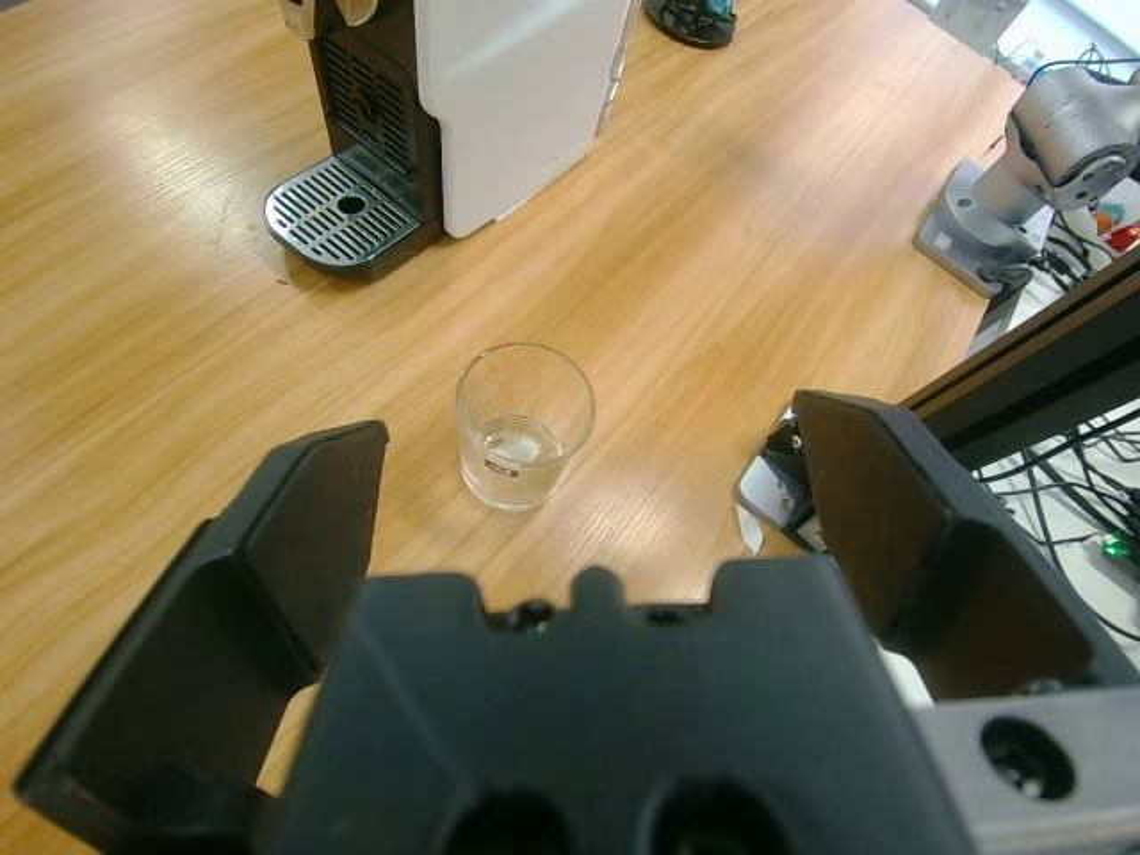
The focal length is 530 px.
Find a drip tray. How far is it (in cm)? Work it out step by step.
Position in the image: (339, 221)
Edge pixels: (289, 182), (379, 255)
Size in pixels = √((379 − 289)² + (255 − 182)²) = 116 px
Real size ≈ 8.2 cm
Distance from the camera = focal length × real size / size in pixels = 530 × 8.2 / 116 = 37.5 cm
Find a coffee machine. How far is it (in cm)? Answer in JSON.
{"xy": [460, 105], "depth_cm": 30.4}
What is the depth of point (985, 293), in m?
0.520
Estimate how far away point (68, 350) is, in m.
0.306
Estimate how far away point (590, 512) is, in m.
0.343
